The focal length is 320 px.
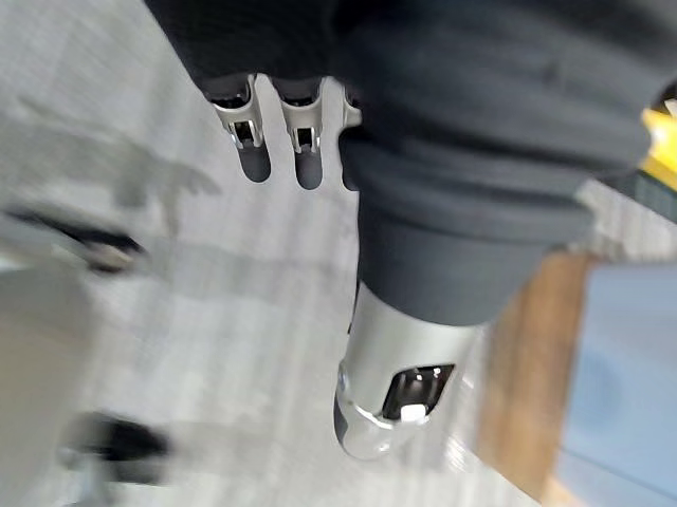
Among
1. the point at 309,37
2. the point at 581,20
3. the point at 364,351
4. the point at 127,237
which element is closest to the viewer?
the point at 581,20

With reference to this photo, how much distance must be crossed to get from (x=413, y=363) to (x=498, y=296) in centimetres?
3.1

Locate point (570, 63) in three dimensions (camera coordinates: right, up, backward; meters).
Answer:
(0.032, 0.029, -0.046)

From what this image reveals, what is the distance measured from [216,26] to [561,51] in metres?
0.068

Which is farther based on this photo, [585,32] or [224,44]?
[224,44]

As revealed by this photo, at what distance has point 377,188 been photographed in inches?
2.60

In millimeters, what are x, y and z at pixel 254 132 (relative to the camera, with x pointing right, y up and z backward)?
(-47, 65, -158)

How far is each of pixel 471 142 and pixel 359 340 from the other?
0.069 metres

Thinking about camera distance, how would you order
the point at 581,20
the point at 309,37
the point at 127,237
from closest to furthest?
the point at 581,20 < the point at 309,37 < the point at 127,237

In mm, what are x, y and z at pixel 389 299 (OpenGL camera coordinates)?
(11, -10, -82)

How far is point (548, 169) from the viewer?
0.061 meters

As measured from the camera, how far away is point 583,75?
1.90 inches

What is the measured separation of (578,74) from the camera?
4.8cm

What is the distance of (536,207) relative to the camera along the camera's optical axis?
0.064 metres

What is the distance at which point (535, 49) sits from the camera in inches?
1.74

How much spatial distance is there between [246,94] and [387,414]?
0.141 meters

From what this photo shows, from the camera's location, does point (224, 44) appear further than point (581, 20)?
Yes

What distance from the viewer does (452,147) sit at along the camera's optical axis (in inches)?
2.18

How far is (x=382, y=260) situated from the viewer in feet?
0.254

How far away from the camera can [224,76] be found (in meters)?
0.090

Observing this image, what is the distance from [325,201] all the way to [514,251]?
57.5cm

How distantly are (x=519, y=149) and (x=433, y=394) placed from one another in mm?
91
